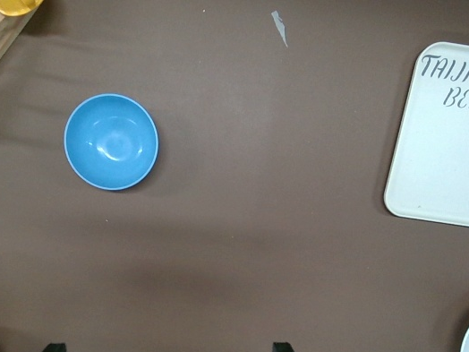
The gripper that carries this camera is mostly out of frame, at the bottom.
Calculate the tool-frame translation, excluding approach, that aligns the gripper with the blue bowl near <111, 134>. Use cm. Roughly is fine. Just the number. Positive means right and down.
-11, -16
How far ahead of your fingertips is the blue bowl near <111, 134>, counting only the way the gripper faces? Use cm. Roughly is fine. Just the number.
38
